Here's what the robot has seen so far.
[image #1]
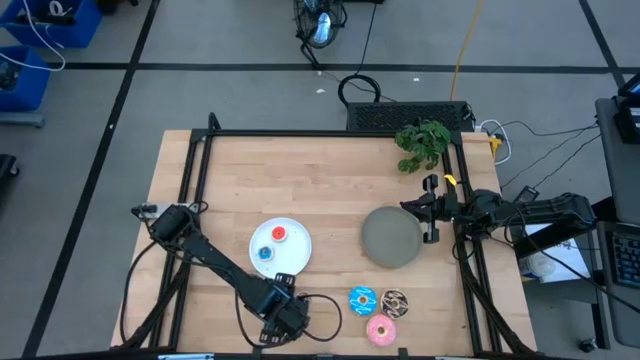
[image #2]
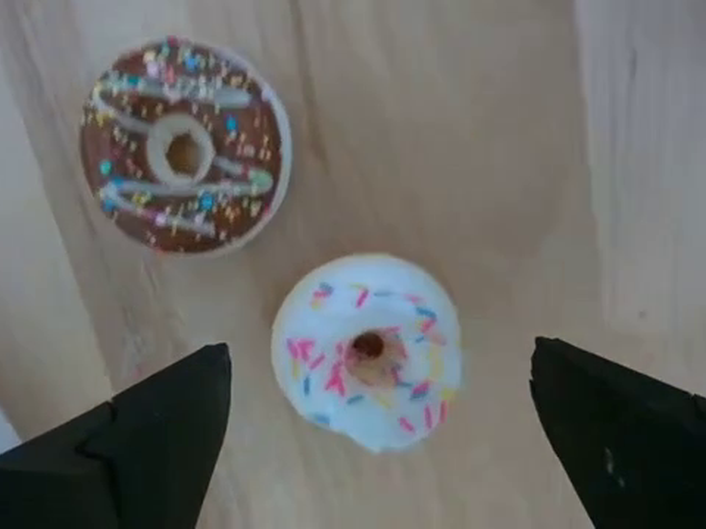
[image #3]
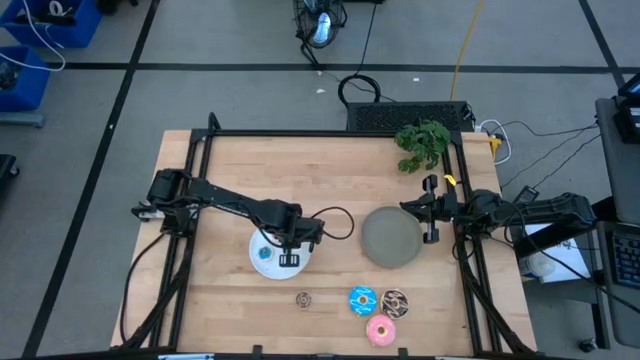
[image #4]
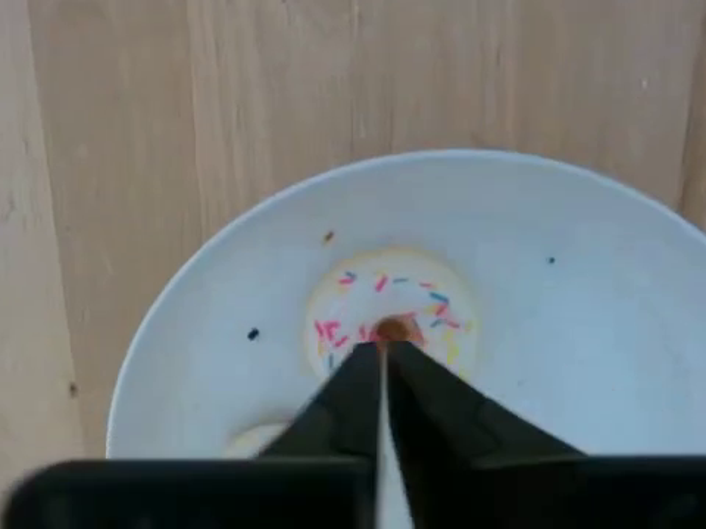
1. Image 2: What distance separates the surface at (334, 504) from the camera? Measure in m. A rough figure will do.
0.14 meters
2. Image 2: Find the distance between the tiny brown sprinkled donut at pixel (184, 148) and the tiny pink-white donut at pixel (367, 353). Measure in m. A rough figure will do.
0.06 meters
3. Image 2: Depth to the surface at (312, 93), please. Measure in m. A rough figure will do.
0.12 meters
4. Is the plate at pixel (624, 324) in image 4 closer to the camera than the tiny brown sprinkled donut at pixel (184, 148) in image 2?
no
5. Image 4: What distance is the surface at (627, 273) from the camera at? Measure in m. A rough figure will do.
0.13 meters
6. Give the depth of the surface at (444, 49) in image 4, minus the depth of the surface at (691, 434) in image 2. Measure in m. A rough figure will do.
0.06 meters
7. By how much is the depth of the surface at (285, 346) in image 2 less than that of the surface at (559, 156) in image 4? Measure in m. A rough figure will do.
0.02 meters
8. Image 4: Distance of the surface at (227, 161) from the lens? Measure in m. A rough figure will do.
0.14 meters
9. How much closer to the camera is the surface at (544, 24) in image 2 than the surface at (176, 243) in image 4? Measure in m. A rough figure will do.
0.02 meters
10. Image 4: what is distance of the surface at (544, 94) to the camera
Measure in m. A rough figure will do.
0.13 meters
